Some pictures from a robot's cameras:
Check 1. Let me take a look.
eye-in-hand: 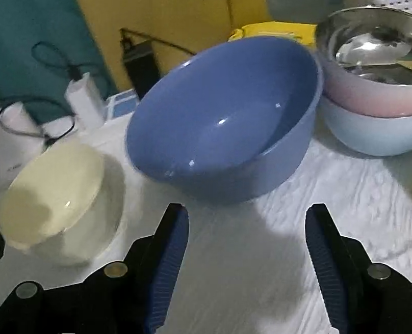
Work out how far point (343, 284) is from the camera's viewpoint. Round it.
0.07 m
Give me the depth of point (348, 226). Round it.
0.22 m
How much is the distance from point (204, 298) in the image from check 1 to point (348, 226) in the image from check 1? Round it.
0.12 m
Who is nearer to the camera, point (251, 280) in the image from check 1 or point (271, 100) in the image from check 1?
point (251, 280) in the image from check 1
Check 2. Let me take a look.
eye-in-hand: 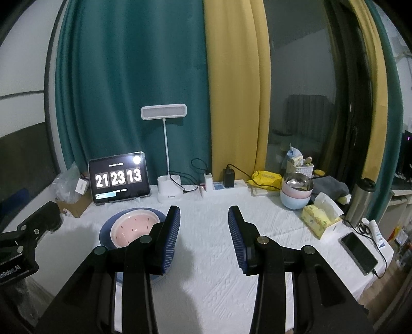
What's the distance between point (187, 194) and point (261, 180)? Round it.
0.30 m
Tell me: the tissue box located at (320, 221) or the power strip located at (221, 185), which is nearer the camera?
the tissue box
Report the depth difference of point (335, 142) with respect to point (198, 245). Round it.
0.57 m
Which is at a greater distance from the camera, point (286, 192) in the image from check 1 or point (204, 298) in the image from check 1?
point (286, 192) in the image from check 1
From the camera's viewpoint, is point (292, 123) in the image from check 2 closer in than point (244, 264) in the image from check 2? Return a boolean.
false
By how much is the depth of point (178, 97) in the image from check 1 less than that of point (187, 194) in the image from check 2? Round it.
0.33 m
